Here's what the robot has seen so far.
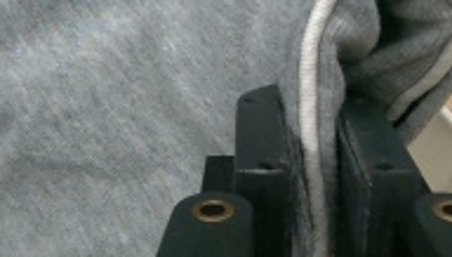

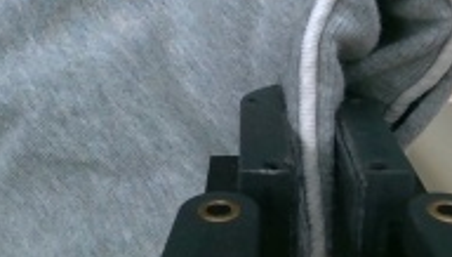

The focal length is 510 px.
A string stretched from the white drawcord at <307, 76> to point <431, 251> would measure 37 mm.
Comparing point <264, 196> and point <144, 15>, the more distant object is point <144, 15>.
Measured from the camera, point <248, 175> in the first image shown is 74 mm away.
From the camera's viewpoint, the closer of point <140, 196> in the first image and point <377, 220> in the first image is point <377, 220> in the first image.
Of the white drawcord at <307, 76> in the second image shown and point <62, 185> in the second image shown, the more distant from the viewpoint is point <62, 185> in the second image shown.
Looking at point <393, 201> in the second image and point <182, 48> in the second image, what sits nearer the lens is point <393, 201> in the second image.
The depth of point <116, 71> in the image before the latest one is 144 mm.
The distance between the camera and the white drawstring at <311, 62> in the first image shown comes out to 87 mm.
